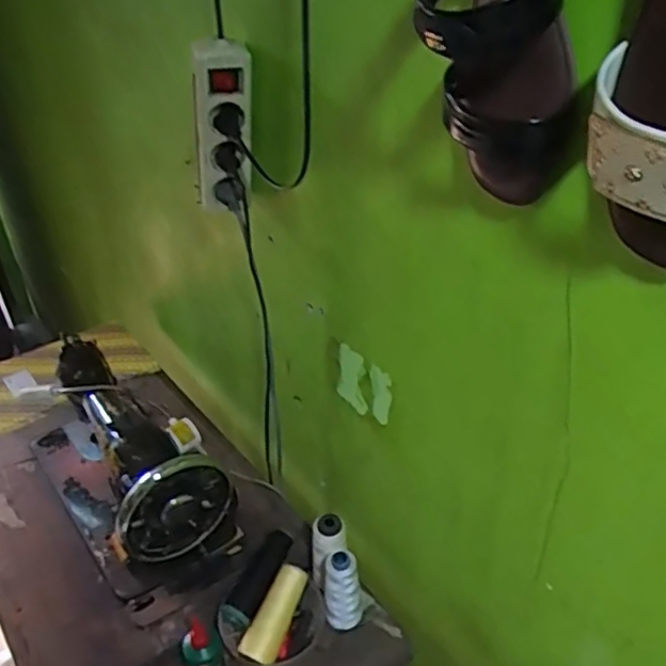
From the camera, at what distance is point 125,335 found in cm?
127.2

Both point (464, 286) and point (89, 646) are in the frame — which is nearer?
point (464, 286)

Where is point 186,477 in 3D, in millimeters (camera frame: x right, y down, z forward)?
(-165, 163, 754)

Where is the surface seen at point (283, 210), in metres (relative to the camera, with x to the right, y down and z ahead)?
(-0.057, -0.140, 0.769)

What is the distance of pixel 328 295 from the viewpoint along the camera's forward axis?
78.3 cm

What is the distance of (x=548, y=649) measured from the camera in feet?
2.195

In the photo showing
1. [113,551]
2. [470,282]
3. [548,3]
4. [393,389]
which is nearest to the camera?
[548,3]

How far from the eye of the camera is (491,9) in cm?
35.1

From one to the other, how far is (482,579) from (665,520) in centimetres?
27.6

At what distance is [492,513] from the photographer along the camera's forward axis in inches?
25.32

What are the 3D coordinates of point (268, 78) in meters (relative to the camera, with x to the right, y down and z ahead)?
(-0.061, -0.242, 0.638)

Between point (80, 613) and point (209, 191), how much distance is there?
54.1 cm

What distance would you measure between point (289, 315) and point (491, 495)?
1.136ft

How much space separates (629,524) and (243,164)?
50.8 centimetres

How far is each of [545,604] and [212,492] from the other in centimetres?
38.4

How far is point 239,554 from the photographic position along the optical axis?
0.895 meters

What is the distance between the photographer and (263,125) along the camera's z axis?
693 millimetres

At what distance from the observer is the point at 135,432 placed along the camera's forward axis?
793 millimetres

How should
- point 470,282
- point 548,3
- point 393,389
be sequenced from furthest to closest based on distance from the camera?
1. point 393,389
2. point 470,282
3. point 548,3

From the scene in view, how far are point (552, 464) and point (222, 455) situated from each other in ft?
1.928

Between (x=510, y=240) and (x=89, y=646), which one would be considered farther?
(x=89, y=646)

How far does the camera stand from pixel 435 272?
597 mm

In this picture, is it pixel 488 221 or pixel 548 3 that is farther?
pixel 488 221
